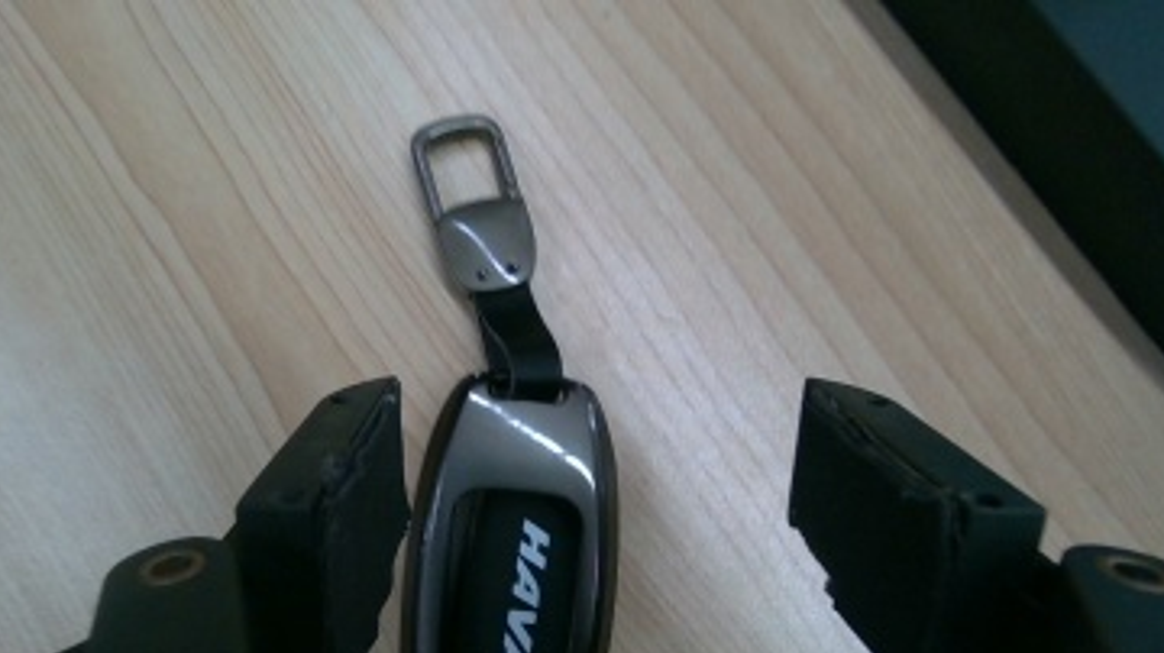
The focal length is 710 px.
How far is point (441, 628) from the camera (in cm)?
13.7
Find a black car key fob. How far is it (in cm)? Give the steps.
Pixel: (509, 599)
Endpoints: (430, 444), (614, 449)
Span in pixels = √((614 - 430)² + (449 - 444)²) = 184 px
Physical span ≈ 3.7 cm
Distance from the camera = focal length × physical span / span in pixels = 710 × 3.7 / 184 = 14.3 cm
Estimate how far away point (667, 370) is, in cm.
16.0
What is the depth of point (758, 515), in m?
0.157
